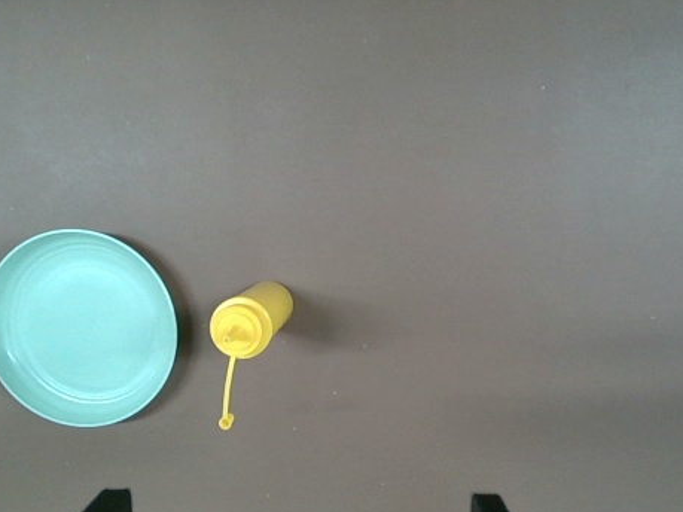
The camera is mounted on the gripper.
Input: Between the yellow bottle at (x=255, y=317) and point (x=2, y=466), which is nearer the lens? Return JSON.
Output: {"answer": "yellow bottle at (x=255, y=317)"}
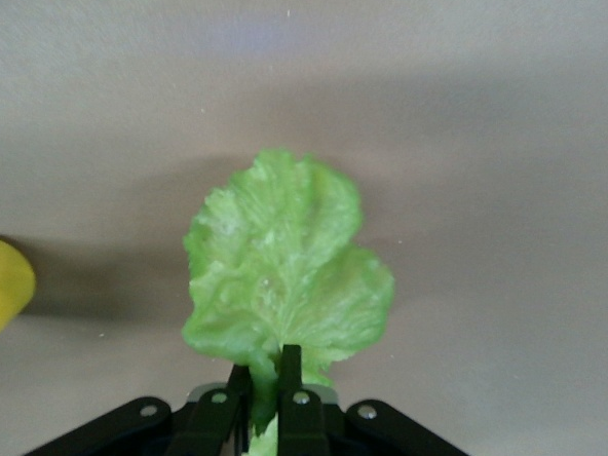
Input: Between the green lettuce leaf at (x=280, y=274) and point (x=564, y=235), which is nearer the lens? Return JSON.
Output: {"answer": "green lettuce leaf at (x=280, y=274)"}
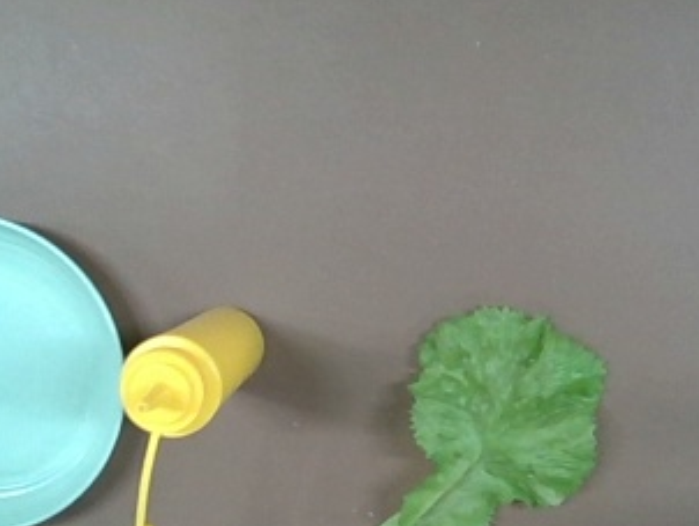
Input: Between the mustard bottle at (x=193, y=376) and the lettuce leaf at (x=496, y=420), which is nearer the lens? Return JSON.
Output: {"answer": "mustard bottle"}
